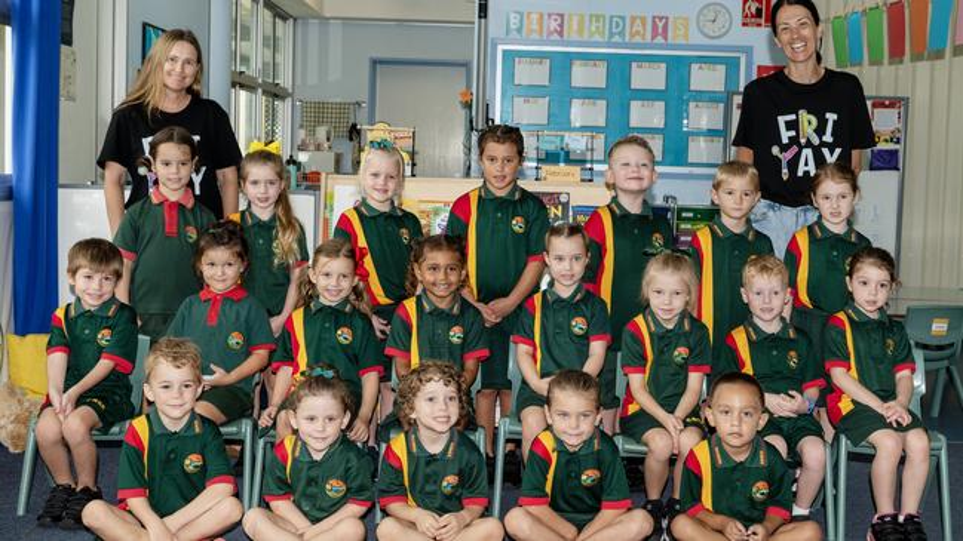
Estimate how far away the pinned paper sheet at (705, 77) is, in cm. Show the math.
Edges: (689, 77), (725, 77)
True size ≈ 24.1 cm
Size in the image = 725 − 689 = 36 px
Focal length ≈ 1120 px
Distance from the camera = focal length × true size ÷ size in the image = 1120 × 24.1 ÷ 36 = 749.8 cm
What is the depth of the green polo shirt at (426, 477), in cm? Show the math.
Edges: (377, 477), (488, 477)
True size ≈ 30.8 cm
Size in the image = 488 − 377 = 111 px
Distance from the camera = focal length × true size ÷ size in the image = 1120 × 30.8 ÷ 111 = 310.8 cm
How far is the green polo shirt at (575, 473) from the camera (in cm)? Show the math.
Edges: (517, 500), (631, 500)
True size ≈ 32.1 cm
Size in the image = 631 − 517 = 114 px
Distance from the camera = focal length × true size ÷ size in the image = 1120 × 32.1 ÷ 114 = 315.4 cm
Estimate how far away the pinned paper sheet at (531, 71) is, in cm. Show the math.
Edges: (513, 71), (550, 71)
True size ≈ 24.3 cm
Size in the image = 550 − 513 = 37 px
Distance from the camera = focal length × true size ÷ size in the image = 1120 × 24.3 ÷ 37 = 735.6 cm
